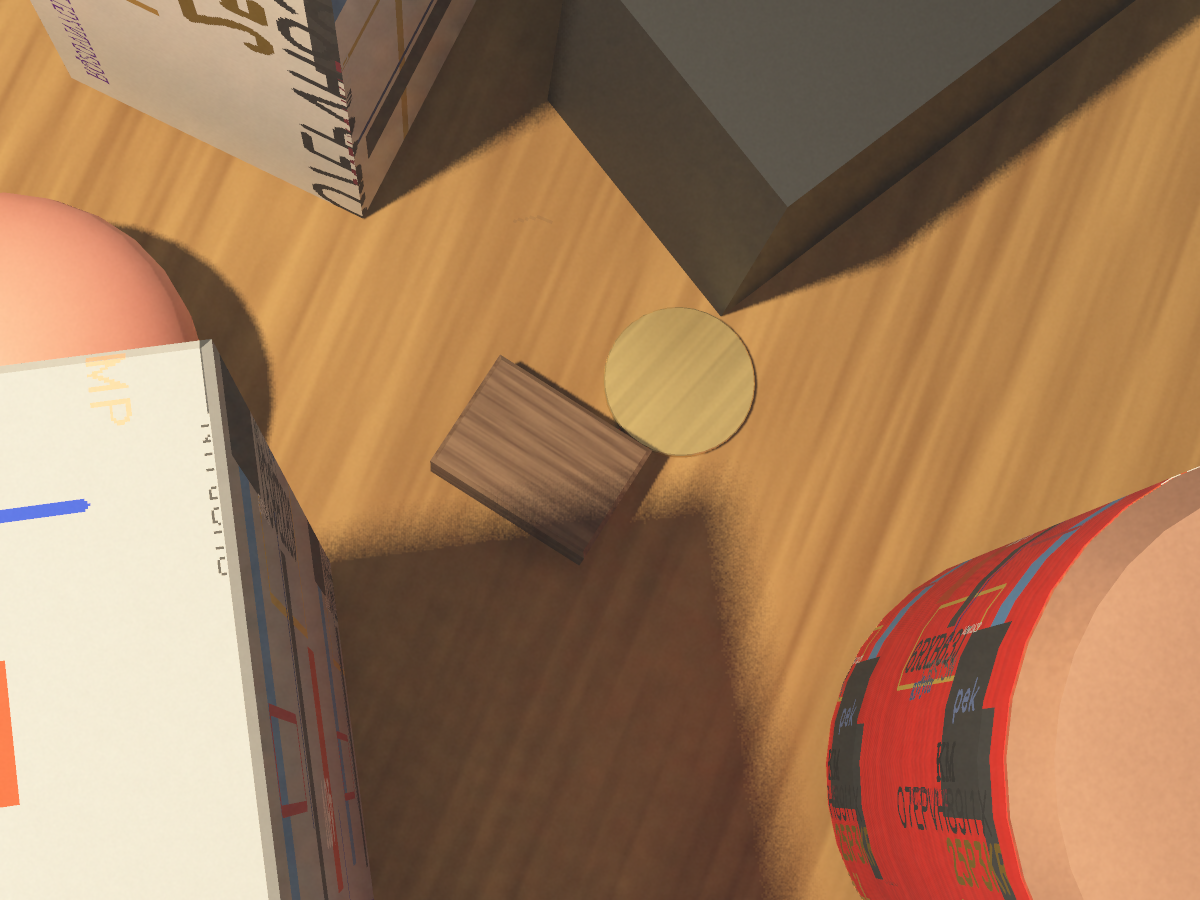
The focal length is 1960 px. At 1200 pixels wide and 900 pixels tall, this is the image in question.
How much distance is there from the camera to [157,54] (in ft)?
0.946

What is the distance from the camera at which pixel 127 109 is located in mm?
325

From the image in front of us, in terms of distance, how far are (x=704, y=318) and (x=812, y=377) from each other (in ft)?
0.068

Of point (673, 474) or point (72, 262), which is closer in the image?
point (72, 262)

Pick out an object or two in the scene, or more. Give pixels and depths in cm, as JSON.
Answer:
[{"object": "coin", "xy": [679, 382], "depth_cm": 32.3}]

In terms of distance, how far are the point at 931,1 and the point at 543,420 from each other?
88 mm

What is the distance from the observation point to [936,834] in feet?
0.802

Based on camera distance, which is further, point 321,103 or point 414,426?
point 414,426

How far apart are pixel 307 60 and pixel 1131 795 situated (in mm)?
139

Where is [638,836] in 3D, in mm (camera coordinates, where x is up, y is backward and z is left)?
(-61, -312, -6)

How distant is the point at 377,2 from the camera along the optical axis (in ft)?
0.846

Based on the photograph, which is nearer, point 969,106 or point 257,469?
point 257,469

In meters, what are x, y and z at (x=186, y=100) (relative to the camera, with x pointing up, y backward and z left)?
(0.054, -0.305, 0.064)

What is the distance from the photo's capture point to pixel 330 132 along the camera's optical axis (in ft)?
0.937

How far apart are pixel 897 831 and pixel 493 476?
0.085 meters

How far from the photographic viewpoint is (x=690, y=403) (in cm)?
32.2

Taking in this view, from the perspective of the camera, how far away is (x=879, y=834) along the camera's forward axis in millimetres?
277

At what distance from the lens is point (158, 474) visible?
0.150m
